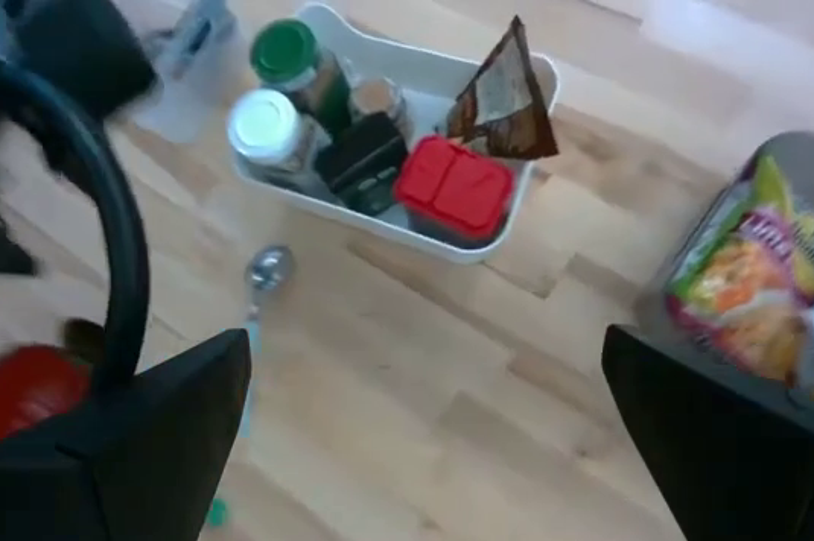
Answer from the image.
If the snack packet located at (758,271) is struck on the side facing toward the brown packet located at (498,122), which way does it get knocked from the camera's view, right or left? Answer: right
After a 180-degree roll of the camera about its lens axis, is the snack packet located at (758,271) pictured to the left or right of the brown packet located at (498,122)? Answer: left
